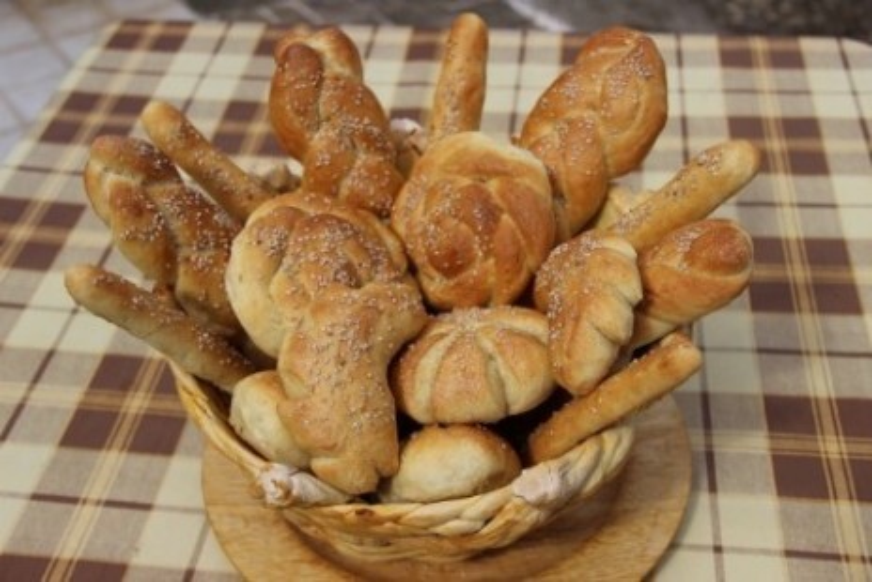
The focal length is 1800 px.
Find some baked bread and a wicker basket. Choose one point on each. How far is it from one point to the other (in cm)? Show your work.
Baked bread: pixel (329, 327), depth: about 98.5 cm
Wicker basket: pixel (412, 520), depth: about 97.0 cm
Gap in the image plane: about 11.3 cm
Depth gap = 98.5 - 97.0 = 1.5 cm
Total distance = sqrt(gap in the image plane^2 + depth gap^2) = sqrt(11.3^2 + 1.5^2) = 11.4 cm
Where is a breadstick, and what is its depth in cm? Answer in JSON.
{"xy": [158, 325], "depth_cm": 100.4}
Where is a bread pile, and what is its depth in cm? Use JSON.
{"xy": [421, 263], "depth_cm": 106.4}
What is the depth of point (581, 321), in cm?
97.4
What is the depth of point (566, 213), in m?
1.10
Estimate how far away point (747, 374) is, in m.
1.26
